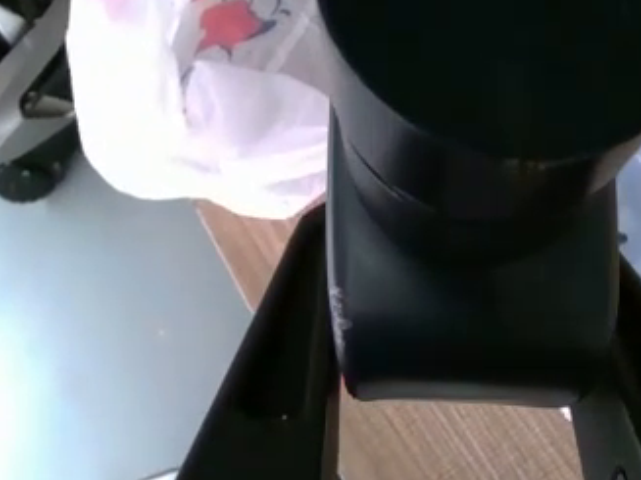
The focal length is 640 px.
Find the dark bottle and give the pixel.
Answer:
[477, 277]

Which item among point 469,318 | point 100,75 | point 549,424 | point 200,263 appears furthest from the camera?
point 200,263

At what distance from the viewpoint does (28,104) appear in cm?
137.7

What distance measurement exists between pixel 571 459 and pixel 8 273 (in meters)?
1.502

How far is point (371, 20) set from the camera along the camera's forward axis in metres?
0.059

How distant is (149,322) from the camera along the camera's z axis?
1.261 metres

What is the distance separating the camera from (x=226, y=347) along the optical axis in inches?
45.53

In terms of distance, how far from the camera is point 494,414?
262 mm

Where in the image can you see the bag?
[193, 42]

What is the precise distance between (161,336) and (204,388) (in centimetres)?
14.5

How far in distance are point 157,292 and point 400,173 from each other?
1246mm

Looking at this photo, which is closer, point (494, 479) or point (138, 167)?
point (494, 479)

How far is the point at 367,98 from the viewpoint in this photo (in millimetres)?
61

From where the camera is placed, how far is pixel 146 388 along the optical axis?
122.8 centimetres

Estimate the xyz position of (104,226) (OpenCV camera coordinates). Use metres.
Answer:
(-0.444, -0.028, 1.390)

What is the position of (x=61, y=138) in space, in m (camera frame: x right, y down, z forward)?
(-0.575, -0.228, 1.511)

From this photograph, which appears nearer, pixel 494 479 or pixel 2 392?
pixel 494 479

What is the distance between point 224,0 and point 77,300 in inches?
43.25

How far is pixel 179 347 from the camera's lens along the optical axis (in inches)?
47.62
